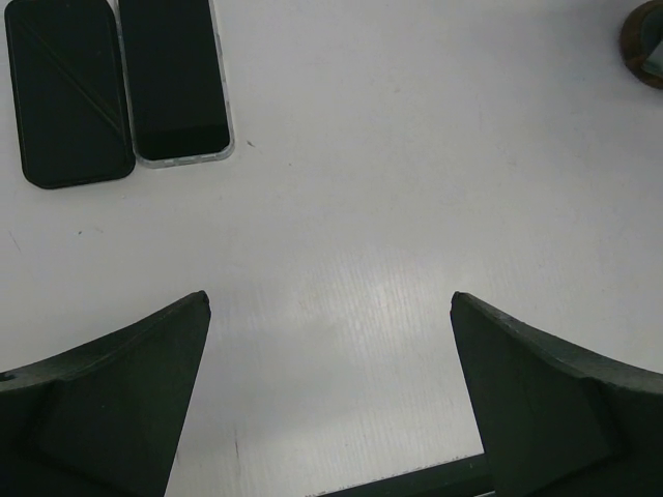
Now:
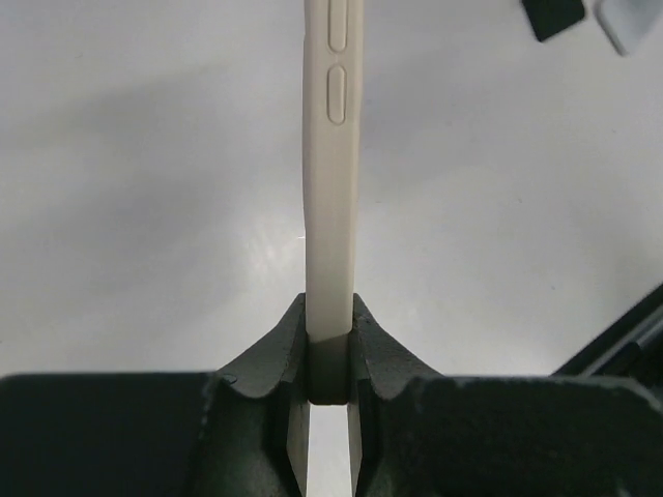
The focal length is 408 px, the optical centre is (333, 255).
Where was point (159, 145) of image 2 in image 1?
[425, 70]
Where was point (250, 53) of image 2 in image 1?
[501, 26]
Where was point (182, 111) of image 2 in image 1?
[446, 52]
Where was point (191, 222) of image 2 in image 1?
[434, 126]
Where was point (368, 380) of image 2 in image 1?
on the gripper
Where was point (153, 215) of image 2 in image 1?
[410, 114]
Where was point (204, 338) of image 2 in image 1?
[422, 212]
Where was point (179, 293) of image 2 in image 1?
[413, 173]
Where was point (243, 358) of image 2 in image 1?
on the gripper
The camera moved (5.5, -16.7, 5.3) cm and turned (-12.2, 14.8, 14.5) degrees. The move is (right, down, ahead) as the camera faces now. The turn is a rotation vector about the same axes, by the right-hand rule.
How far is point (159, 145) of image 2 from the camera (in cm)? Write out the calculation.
Match in image 1: (425, 70)
Lens distortion: small
With the camera's turn undone = (425, 70) rotated by (12.2, -14.8, -14.5) degrees = (257, -51)
Disparity in y = -51 - 145 = -196 px
Pixels from centre = -51 - 255 = -306 px
Depth = (focal length * move down - pixels from centre * move ahead) / disparity = (408 * (-16.7) - (-306) * 5.3) / (-196) = (-6813.6 - (-1621.8)) / (-196) = -5191.8 / (-196) = 26.5 cm
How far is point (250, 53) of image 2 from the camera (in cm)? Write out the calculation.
Match in image 1: (501, 26)
Lens distortion: small
With the camera's turn undone = (501, 26) rotated by (12.2, -14.8, -14.5) degrees = (326, -115)
Disparity in y = -115 - 53 = -168 px
Pixels from centre = -115 - 255 = -370 px
Depth = (focal length * move down - pixels from centre * move ahead) / disparity = (408 * (-16.7) - (-370) * 5.3) / (-168) = (-6813.6 - (-1961)) / (-168) = -4852.6 / (-168) = 28.9 cm
